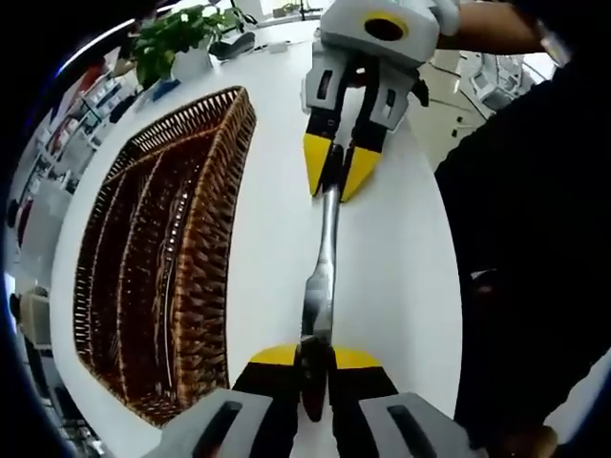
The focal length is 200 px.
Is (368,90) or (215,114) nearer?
(368,90)

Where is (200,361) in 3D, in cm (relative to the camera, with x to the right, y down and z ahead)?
(-7.5, 7.4, 9.9)

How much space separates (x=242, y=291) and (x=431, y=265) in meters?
0.149

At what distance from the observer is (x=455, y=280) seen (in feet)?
0.435

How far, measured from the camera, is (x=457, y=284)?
0.131 m

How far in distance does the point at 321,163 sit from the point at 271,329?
0.426 ft

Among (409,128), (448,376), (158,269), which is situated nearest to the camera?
(448,376)

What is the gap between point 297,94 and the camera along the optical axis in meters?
0.233

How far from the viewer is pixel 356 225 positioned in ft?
0.509

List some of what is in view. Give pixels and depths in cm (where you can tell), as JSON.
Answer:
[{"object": "brown wicker storage basket", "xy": [214, 286], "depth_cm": 13.1}, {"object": "white table", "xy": [400, 248], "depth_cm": 14.6}, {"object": "potted green plant", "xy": [178, 43]}, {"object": "long silver utensil", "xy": [326, 258], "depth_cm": 14.4}]

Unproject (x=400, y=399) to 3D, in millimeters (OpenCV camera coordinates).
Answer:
(29, 53, 51)

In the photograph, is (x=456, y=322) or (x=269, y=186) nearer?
(x=456, y=322)

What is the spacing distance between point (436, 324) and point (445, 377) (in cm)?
4.6

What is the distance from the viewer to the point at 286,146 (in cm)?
19.2

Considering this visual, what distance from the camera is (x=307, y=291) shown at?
0.435 ft

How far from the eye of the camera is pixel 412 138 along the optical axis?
0.185 m

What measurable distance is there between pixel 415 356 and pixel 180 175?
0.288 m

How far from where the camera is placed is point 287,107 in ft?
0.727
